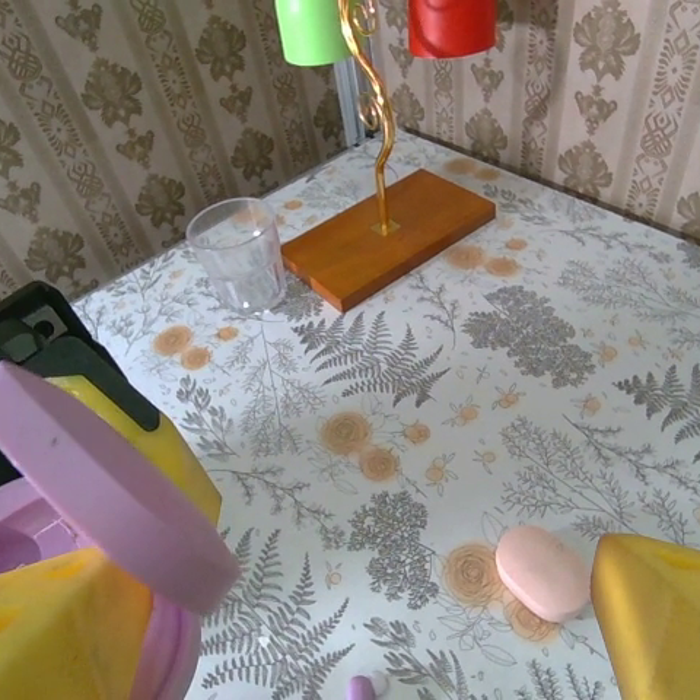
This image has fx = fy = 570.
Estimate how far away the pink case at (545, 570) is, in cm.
34.5
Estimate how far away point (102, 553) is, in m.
0.08
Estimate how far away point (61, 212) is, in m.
0.65
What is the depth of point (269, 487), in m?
0.43
